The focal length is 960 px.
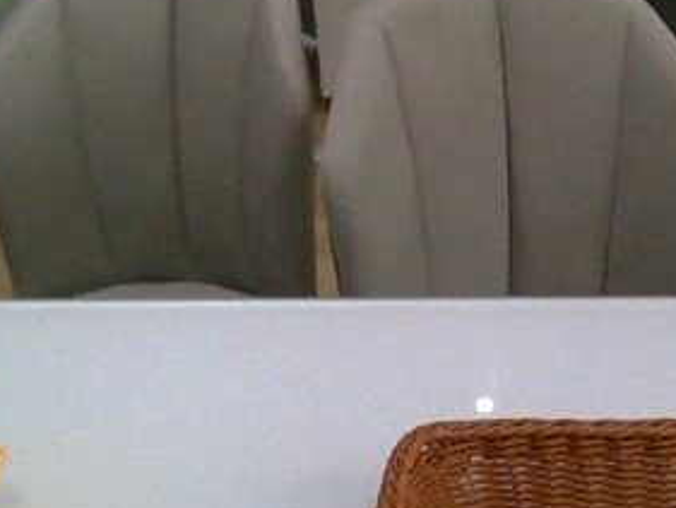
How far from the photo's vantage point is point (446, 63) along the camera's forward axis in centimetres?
102.5

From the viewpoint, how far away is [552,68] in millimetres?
1020

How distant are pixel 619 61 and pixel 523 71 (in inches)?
4.05

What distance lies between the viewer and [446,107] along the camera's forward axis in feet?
3.382

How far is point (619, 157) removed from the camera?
102.5 cm

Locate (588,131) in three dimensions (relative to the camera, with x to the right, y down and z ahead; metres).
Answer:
(0.270, -0.132, 1.025)

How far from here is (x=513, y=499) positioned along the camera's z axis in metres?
0.534

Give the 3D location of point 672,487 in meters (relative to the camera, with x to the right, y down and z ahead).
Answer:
(0.191, 0.133, 0.521)

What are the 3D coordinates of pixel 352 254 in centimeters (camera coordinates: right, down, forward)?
(1.7, 0.1, 99.0)

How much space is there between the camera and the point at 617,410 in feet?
2.117

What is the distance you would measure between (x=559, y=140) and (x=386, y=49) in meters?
0.206

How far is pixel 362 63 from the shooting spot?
0.999 metres

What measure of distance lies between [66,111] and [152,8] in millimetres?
165

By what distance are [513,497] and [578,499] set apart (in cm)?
3.8

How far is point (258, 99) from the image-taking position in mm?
1144

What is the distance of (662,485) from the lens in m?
0.521
